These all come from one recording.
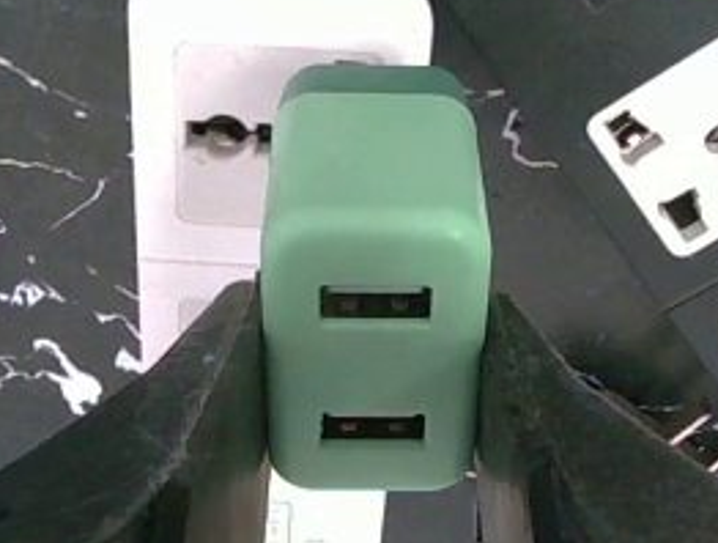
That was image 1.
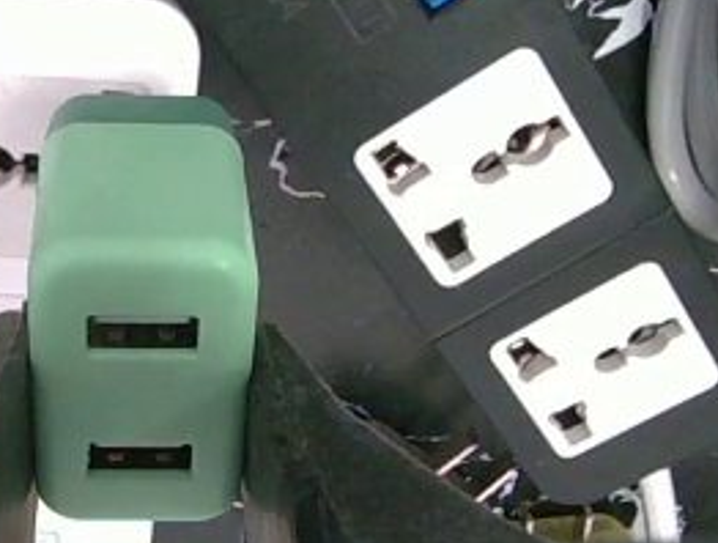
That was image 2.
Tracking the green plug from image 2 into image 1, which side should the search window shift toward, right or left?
right

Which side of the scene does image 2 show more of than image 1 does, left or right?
right

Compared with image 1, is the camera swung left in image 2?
no

